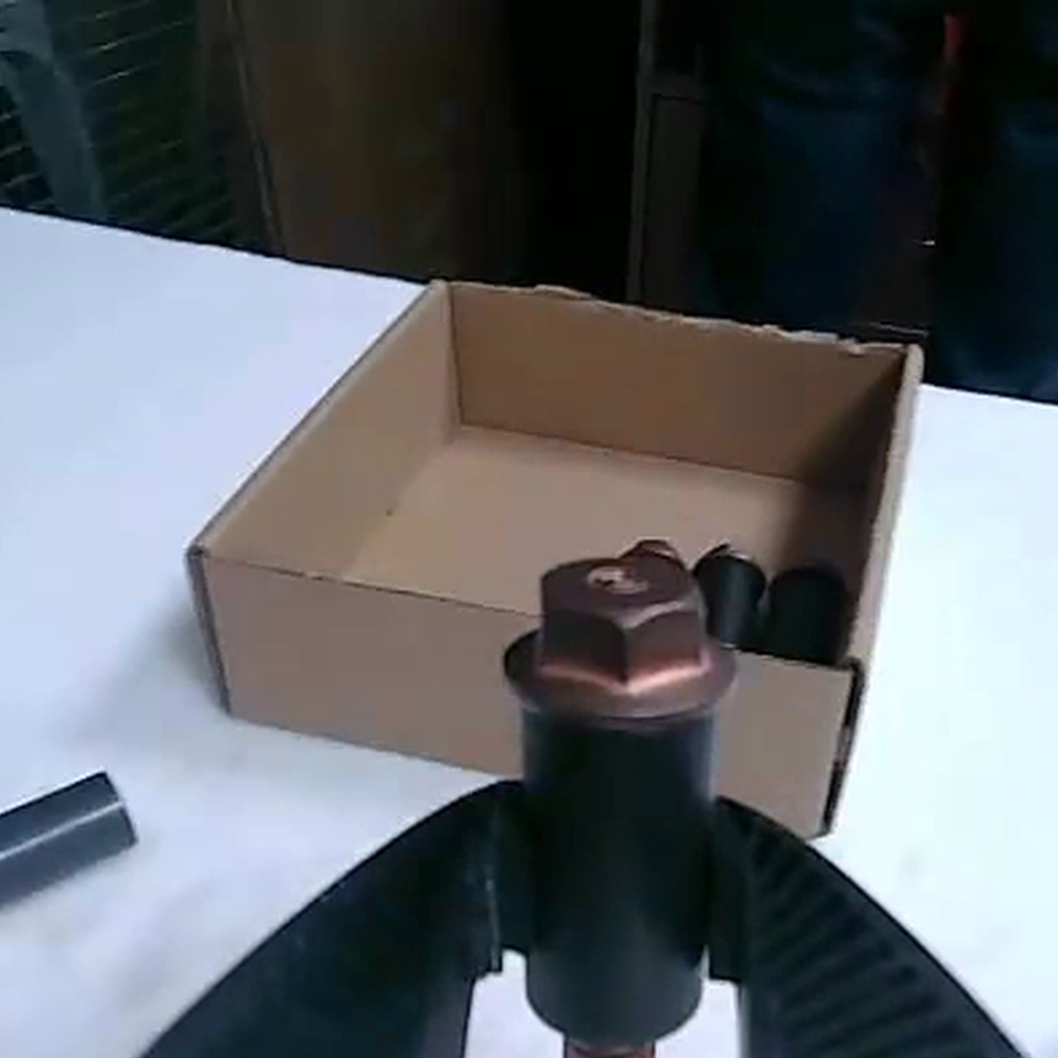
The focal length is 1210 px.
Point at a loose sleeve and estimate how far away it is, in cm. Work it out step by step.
Pixel: (41, 839)
Opposite edges: (23, 803), (57, 882)
Apparent span = √((57 - 23)² + (882 - 803)²) = 86 px
Actual span ≈ 1.8 cm
Distance = focal length × actual span / apparent span = 1210 × 1.8 / 86 = 25.3 cm
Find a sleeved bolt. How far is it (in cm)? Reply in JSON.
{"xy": [616, 780], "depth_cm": 11.5}
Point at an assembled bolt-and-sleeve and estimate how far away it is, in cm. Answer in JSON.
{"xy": [627, 645], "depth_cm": 11.2}
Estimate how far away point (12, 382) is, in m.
0.42
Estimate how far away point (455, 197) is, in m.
1.46
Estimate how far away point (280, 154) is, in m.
1.12
